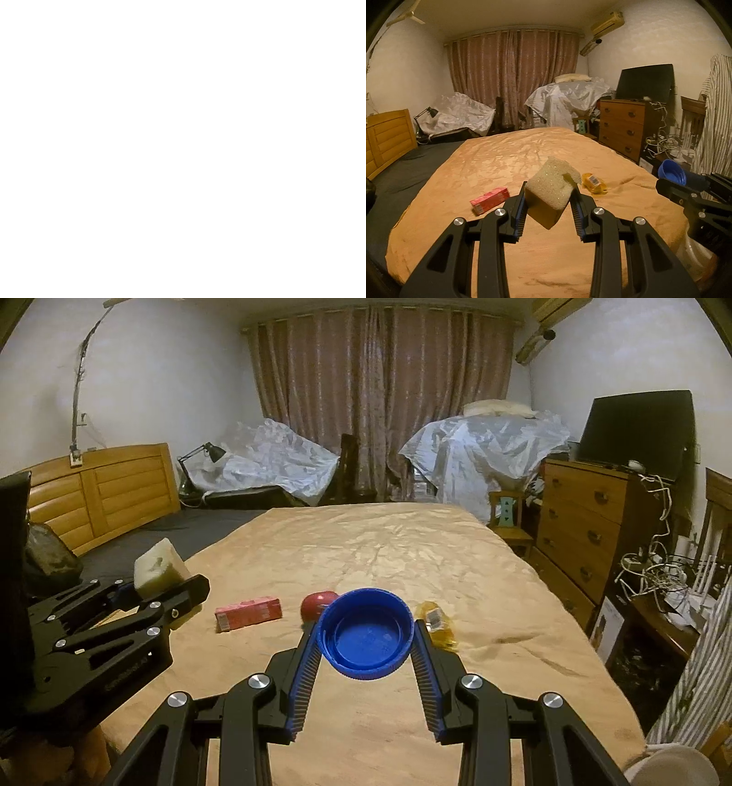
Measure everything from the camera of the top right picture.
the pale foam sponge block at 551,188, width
2.8 centimeters.
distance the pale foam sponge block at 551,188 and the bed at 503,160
70.6 centimeters.
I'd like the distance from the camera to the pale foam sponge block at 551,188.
8.3 centimeters.
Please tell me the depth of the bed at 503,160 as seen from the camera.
74.0 centimeters.
